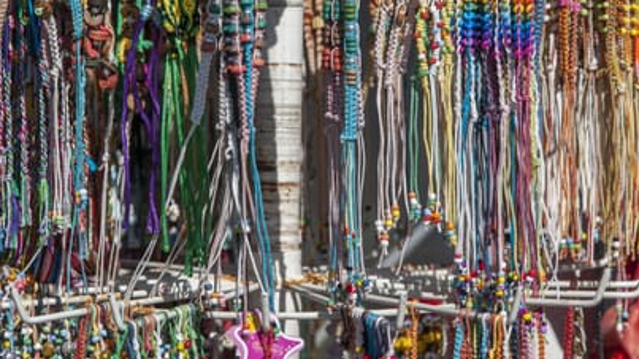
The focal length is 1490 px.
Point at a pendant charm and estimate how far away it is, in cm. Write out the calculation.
Location: (262, 351)
Opposite edges: (237, 348), (297, 351)
Size in the image = √((297 − 237)² + (351 − 348)²) = 60 px
Real size ≈ 4.0 cm
Depth = focal length × real size ÷ size in the image = 1490 × 4.0 ÷ 60 = 99.3 cm
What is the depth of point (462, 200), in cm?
102.4
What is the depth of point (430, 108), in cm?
101.1
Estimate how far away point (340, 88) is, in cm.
99.8
